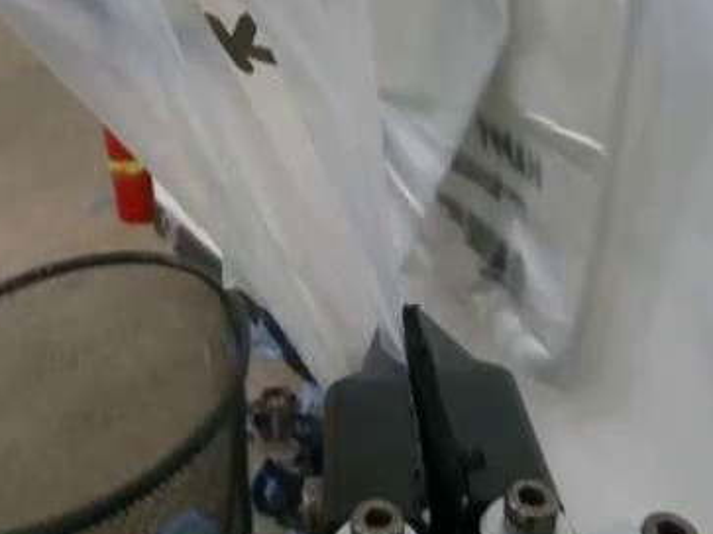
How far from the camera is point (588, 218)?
1.363ft

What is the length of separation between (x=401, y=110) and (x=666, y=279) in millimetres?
203

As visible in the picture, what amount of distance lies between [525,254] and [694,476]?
0.159 meters

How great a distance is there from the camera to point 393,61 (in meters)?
0.481

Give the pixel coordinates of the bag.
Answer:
[246, 108]

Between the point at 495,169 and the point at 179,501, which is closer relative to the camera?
the point at 179,501

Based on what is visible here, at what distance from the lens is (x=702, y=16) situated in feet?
1.158

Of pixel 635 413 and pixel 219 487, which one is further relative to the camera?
pixel 635 413

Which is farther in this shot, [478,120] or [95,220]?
[95,220]

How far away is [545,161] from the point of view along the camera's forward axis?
0.443m

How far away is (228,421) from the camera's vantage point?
13.61 inches

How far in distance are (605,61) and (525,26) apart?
68 mm

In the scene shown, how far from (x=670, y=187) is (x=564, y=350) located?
113 mm

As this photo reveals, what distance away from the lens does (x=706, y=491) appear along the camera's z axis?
399mm

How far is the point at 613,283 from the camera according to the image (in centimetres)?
42.3

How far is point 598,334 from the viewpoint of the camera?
440 mm

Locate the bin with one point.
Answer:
[32, 442]

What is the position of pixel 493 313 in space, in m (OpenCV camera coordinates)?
(0.110, 0.029, 0.516)

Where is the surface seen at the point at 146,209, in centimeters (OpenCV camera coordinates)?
(-39.6, -8.0, 119.6)
